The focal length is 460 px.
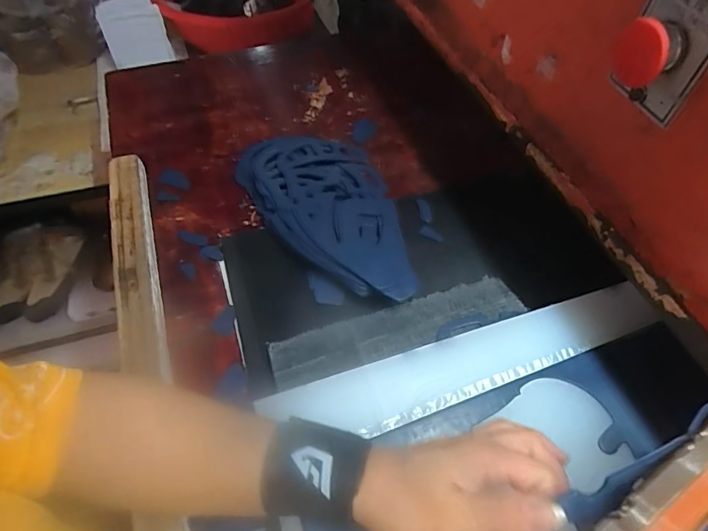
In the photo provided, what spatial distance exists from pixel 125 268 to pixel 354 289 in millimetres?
224

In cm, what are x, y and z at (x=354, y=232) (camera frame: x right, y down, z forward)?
(0.0, -3.3, 46.1)

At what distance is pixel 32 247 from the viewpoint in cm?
115.1

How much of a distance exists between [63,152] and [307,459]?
886 millimetres

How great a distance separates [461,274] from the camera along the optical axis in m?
0.464

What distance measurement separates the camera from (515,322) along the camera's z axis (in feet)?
1.282

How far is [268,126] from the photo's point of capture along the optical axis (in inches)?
23.92

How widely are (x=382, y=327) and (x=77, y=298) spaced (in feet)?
3.546

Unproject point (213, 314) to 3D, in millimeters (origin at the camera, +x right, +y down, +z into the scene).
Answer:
(-136, 48, 442)

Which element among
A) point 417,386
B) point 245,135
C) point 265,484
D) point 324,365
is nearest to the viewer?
point 265,484

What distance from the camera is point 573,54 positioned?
0.365 metres

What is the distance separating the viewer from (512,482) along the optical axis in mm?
234

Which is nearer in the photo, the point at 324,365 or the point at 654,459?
the point at 654,459

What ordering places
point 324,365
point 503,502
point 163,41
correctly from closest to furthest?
point 503,502 → point 324,365 → point 163,41

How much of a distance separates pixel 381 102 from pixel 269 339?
381 mm

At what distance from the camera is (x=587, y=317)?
0.396 metres

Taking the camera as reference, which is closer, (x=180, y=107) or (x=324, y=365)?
(x=324, y=365)

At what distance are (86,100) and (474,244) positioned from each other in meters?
0.872

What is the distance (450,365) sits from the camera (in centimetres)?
36.4

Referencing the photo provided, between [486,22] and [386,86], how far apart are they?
21.6 centimetres

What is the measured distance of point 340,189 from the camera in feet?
1.652

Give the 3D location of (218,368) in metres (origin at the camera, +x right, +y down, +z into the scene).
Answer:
(-0.122, 0.093, 0.412)

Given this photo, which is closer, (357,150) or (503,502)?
(503,502)
